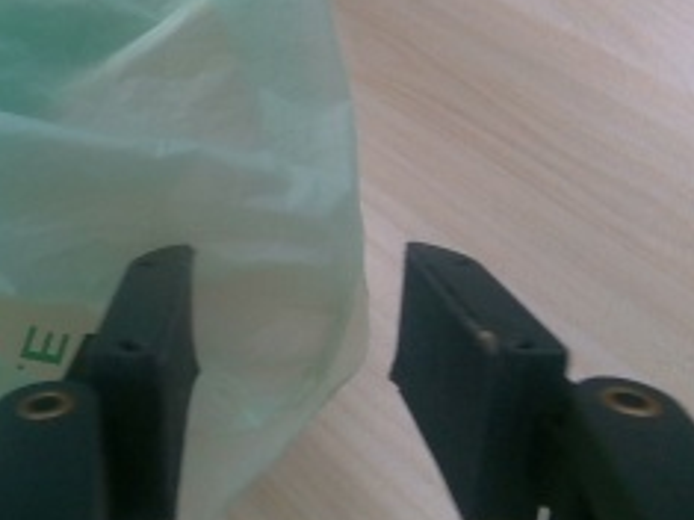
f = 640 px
Input: Less than 1 inch between the lens and pixel (119, 320)?
Output: no
Input: Report the depth value at pixel (642, 406). Answer in inches. Answer in a sentence.
Output: Pixel (642, 406) sits about 3.0 inches away.
Input: depth of pixel (665, 181)
Answer in inches. Answer in a sentence.
Output: I'd say 9.6 inches.
Input: How much distance lies between pixel (184, 296) and pixel (665, 181), point to point in inches? Tell me briefly.
Output: Close to 8.1 inches.
Input: Pixel (568, 155): how much farther than pixel (521, 350) in inches? Answer in a sentence.
Output: I'd say 6.8 inches.
